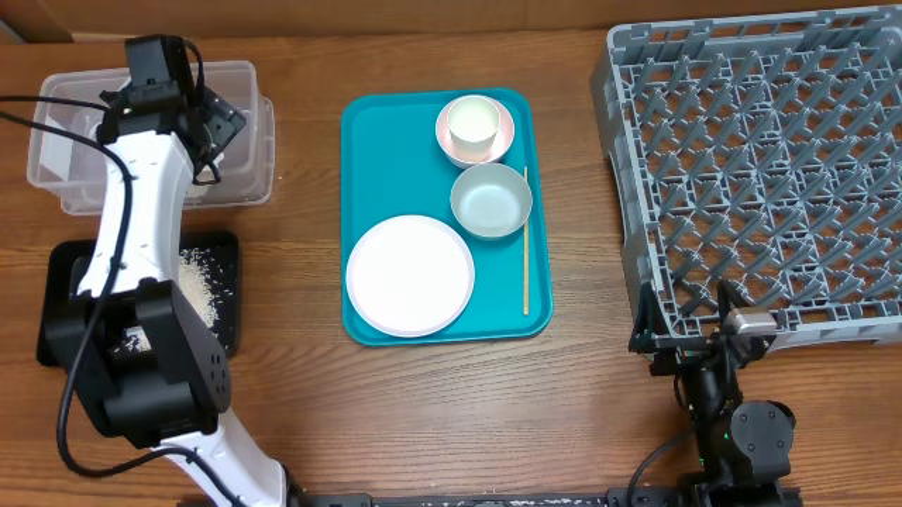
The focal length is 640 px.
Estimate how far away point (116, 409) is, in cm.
48.2
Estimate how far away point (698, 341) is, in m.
0.686
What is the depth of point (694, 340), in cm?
68.6
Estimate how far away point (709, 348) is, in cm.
68.4
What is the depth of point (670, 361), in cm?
68.3
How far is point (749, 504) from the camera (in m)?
0.630
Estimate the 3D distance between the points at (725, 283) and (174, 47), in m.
0.659
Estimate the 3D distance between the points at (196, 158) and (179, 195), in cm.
6.5
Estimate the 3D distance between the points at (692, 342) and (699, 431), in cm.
9.2
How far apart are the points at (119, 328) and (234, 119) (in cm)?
37.9
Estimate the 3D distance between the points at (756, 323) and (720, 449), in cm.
15.6
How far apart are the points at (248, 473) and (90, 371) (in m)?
0.204
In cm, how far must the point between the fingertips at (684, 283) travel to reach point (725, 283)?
4.7
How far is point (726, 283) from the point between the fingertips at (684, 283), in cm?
4.8
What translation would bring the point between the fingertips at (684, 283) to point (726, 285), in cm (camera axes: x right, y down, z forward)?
4.7, 0.1, -0.5
